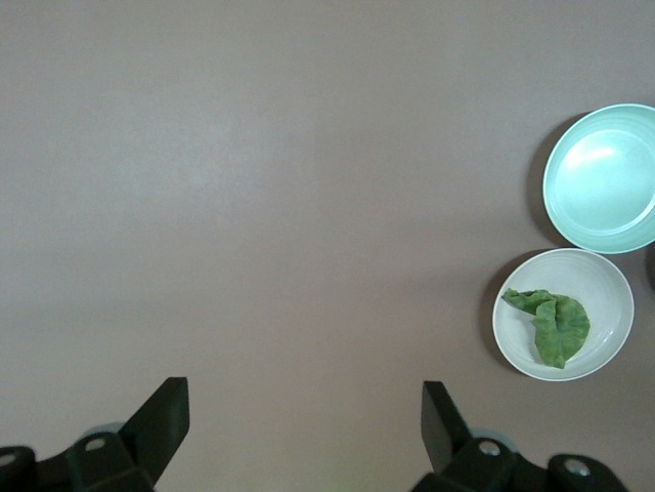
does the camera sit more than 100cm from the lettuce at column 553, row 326 no
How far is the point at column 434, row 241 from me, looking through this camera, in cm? 57.1cm
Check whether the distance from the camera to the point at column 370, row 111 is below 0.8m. yes
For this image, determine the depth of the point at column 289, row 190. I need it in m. 0.564m
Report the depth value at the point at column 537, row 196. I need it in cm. 55.7cm
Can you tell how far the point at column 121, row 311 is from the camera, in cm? 60.1cm
